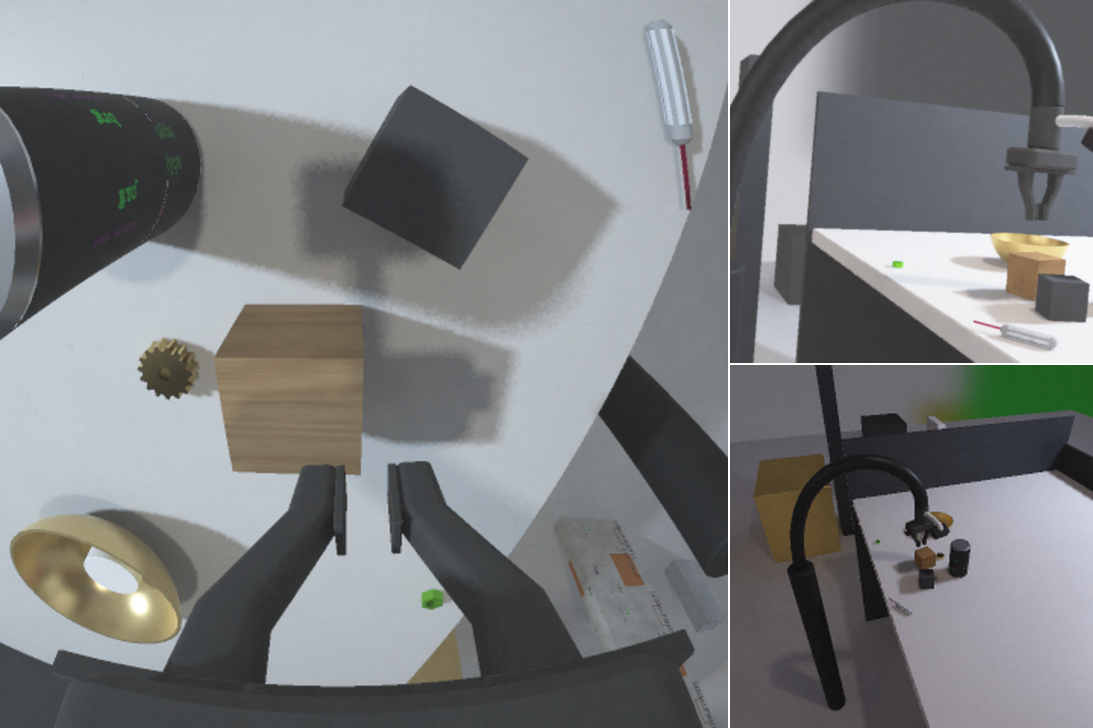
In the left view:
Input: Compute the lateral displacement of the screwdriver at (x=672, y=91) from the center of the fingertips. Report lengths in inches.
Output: 5.6 in to the right
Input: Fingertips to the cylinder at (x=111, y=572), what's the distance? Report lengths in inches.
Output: 10.3 in
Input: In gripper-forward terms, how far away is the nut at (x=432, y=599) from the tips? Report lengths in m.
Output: 0.096 m
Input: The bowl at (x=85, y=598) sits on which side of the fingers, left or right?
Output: left
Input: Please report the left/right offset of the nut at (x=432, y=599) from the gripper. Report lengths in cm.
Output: 5.3 cm to the right
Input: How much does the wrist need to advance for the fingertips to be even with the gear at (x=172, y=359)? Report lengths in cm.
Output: 9.5 cm
